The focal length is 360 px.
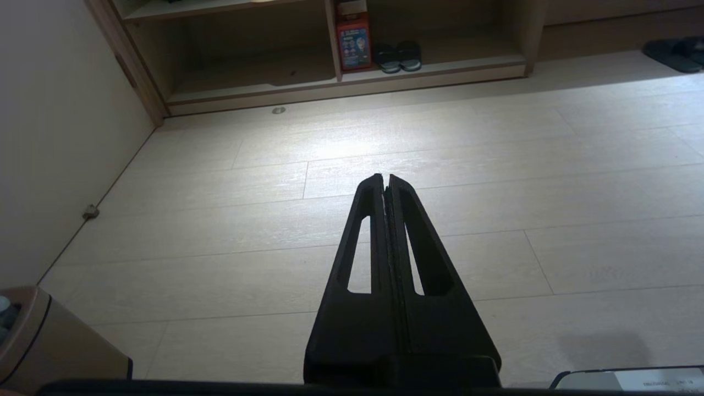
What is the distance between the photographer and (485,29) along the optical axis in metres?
1.75

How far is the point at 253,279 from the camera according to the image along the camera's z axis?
0.94 m

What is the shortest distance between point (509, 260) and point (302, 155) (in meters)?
0.78

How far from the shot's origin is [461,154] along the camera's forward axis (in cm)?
120.5

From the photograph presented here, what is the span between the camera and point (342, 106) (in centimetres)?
152.9

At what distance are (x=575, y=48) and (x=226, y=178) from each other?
5.416ft

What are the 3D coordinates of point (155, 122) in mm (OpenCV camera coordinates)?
(-873, -337, 1575)

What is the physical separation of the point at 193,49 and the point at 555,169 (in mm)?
1772

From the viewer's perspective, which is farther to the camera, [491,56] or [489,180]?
[491,56]

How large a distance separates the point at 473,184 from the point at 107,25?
1.43 meters

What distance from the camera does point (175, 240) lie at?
3.520 feet

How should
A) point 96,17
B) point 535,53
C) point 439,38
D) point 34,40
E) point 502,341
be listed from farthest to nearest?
point 439,38 → point 535,53 → point 96,17 → point 34,40 → point 502,341

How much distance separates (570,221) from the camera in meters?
0.94

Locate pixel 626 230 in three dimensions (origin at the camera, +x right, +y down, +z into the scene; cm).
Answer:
(69.5, 8.0, 90.3)

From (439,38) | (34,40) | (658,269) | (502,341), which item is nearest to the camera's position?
(502,341)

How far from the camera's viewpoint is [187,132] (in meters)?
1.53

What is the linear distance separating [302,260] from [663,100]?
4.592 ft

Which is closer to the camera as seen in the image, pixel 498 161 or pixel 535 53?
pixel 498 161

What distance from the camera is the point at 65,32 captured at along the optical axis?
1169 mm

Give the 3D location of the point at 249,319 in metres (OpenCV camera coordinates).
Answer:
(-0.247, 0.287, 0.850)

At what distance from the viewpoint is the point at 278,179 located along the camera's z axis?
1.22m

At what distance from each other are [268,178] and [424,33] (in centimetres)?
116.0

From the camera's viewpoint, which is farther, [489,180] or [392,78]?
[392,78]
